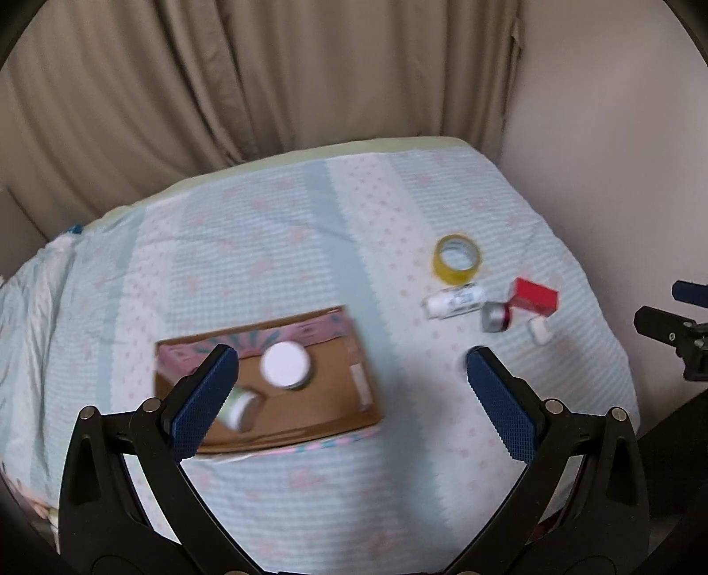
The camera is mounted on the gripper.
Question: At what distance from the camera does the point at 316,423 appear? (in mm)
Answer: ~345 mm

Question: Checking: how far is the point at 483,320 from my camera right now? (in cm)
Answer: ~40.8 cm

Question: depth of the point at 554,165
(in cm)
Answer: ~60.8 cm

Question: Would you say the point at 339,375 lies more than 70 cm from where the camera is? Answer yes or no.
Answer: No

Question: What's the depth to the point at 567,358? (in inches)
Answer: ~13.8 in

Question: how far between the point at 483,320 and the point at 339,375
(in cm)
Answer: ~24.8 cm

